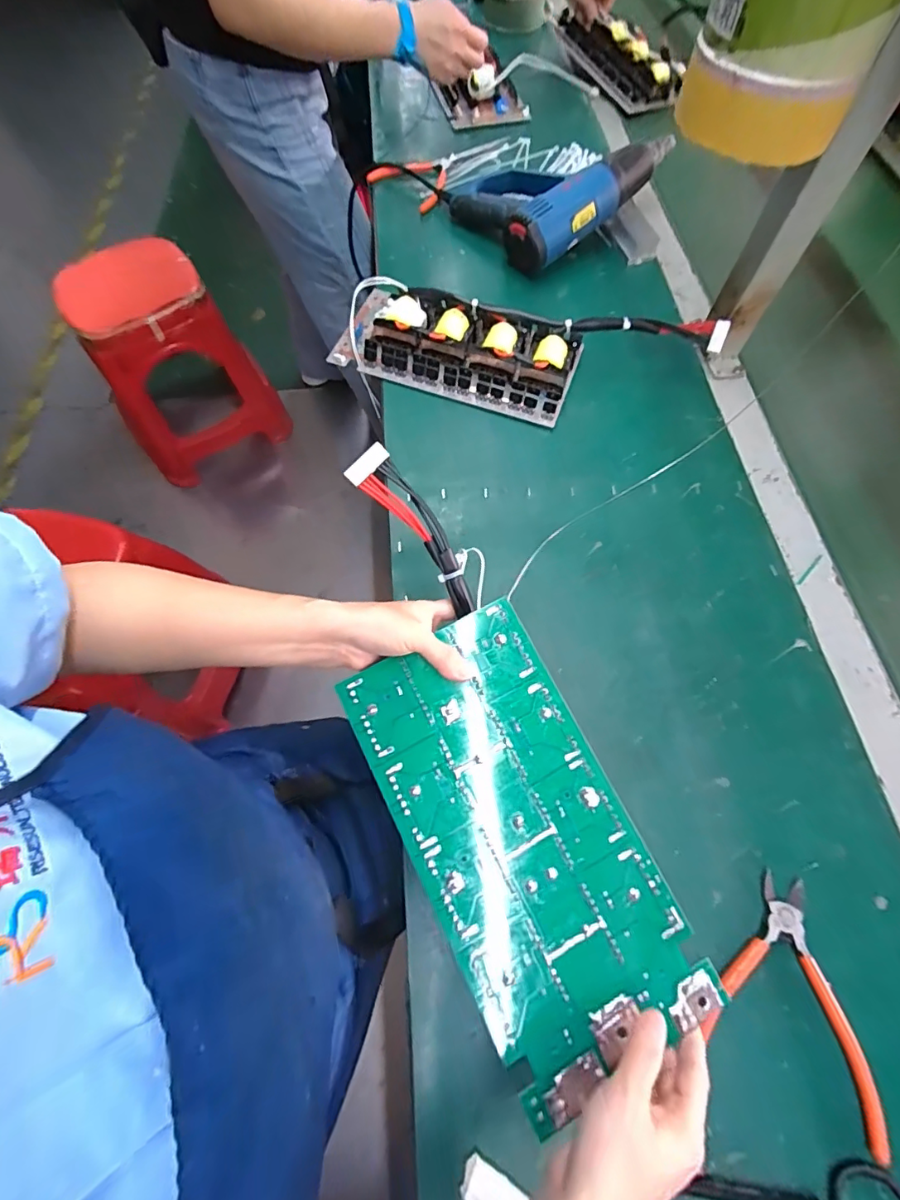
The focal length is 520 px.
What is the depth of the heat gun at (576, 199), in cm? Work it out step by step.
Edge pixels: (447, 199), (672, 149)
Actual span ≈ 33.2 cm
Apparent span = √((672 - 447)² + (199 - 149)²) = 230 px
Distance from the camera = focal length · actual span / apparent span = 520 · 33.2 / 230 = 75.1 cm
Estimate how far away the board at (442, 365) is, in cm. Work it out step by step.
Edge pixels: (353, 317), (572, 381)
Actual span ≈ 27.6 cm
Apparent span = √((572 - 353)² + (381 - 317)²) = 228 px
Distance from the camera = focal length · actual span / apparent span = 520 · 27.6 / 228 = 62.9 cm
